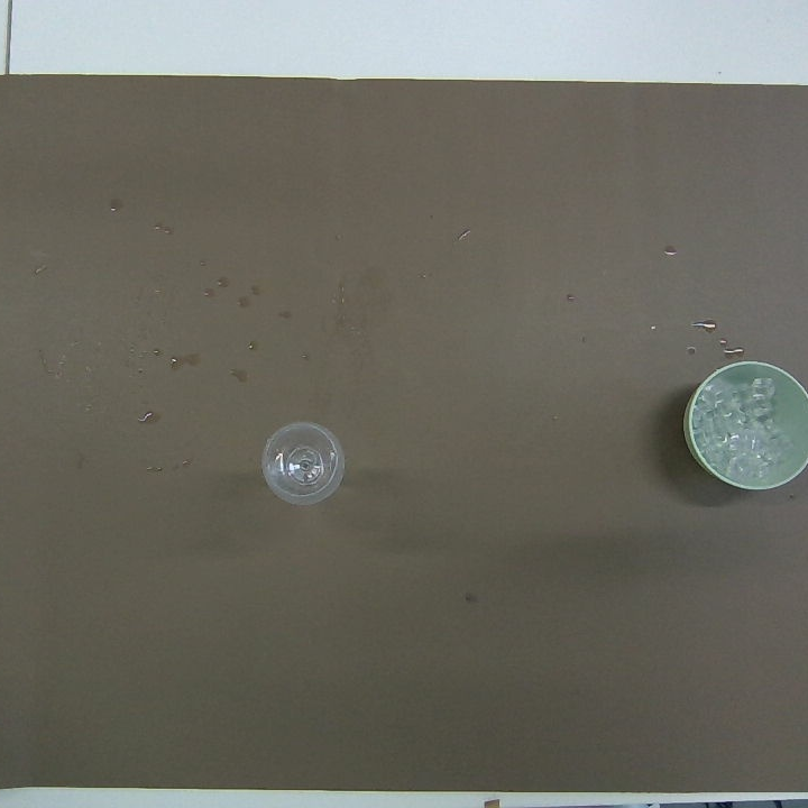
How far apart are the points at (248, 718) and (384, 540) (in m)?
0.237
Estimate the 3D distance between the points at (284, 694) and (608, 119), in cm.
74.2
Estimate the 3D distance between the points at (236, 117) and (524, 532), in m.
0.574
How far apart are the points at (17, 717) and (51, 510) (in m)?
0.220
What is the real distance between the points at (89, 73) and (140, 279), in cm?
25.4
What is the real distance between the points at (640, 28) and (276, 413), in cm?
63.0
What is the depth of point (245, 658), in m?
0.826
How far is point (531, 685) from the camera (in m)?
0.822
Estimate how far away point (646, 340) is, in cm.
87.0
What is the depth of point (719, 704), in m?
0.818
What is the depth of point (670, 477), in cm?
84.7
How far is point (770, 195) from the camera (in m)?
0.882
